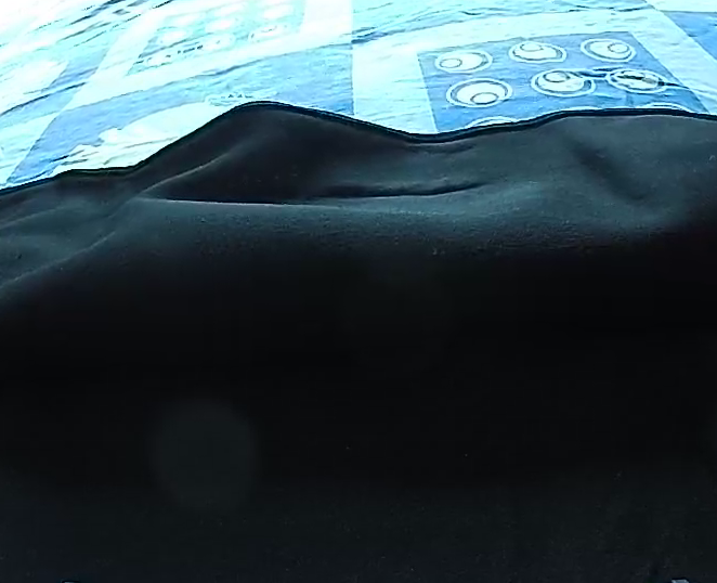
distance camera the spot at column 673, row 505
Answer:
Approx. 15.1 cm.
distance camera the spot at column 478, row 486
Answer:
Approx. 16.5 cm.
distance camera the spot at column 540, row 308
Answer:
Approx. 18.5 cm.
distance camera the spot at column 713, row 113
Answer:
Approx. 30.3 cm.
